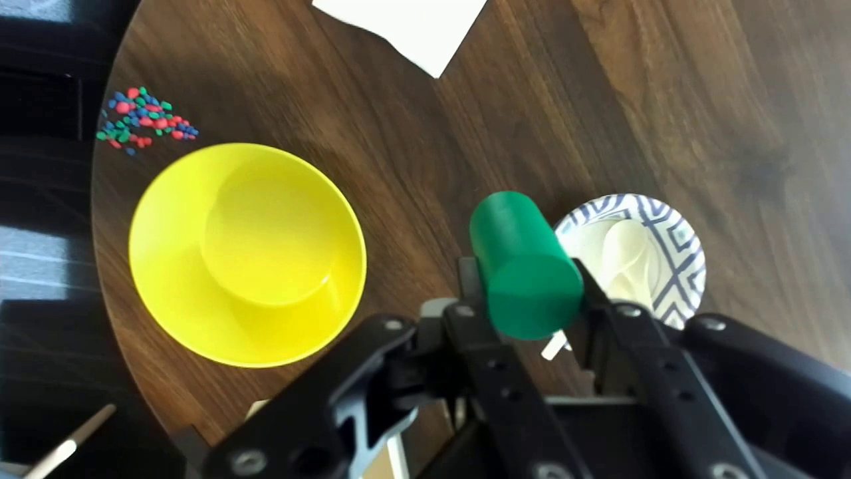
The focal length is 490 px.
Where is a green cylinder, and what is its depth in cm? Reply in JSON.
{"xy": [515, 229], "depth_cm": 15.4}
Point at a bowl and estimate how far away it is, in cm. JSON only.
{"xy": [266, 240], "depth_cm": 43.1}
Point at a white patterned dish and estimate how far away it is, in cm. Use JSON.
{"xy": [685, 266], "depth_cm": 43.6}
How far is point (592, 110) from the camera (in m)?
0.429
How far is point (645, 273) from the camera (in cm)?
44.6
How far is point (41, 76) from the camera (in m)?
1.202
